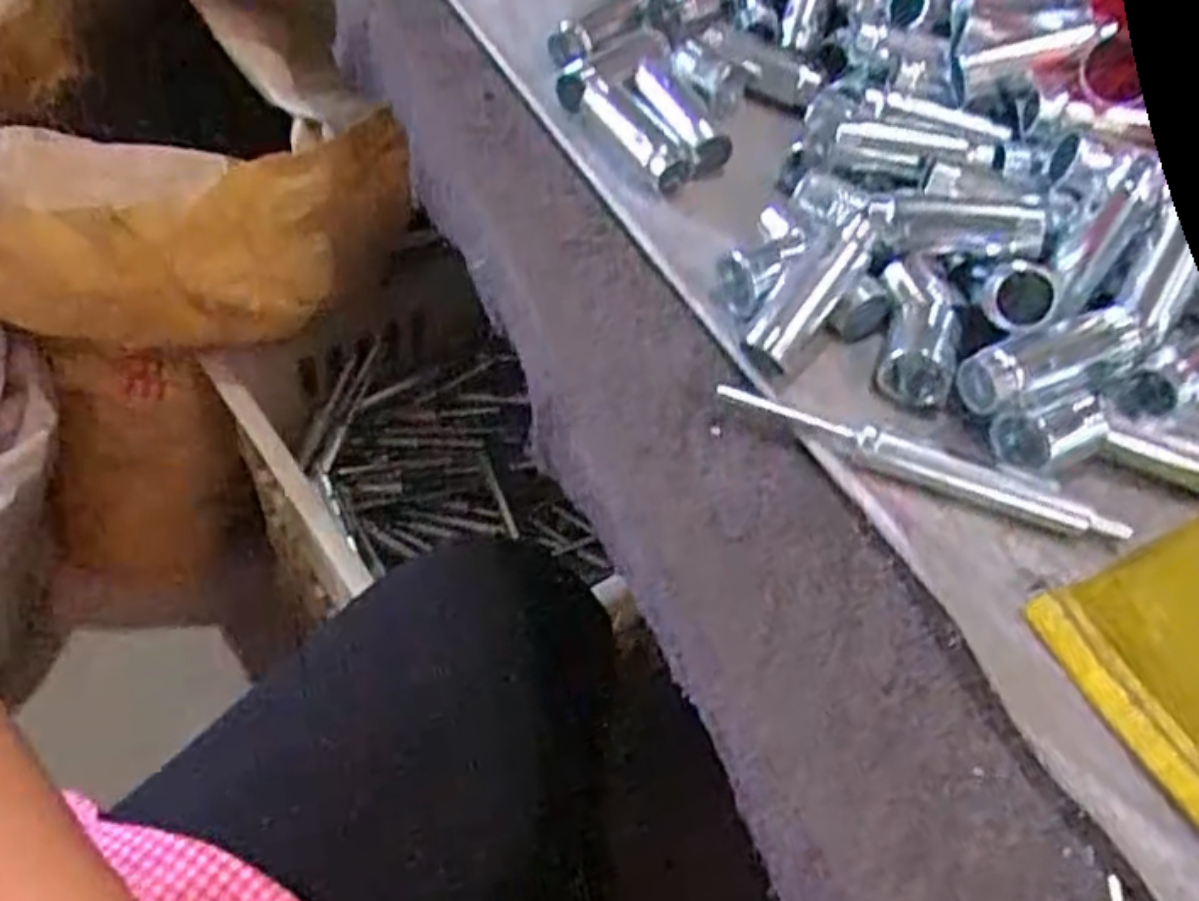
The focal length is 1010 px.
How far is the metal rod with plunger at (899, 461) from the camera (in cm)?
38.0
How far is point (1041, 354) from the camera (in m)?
0.377
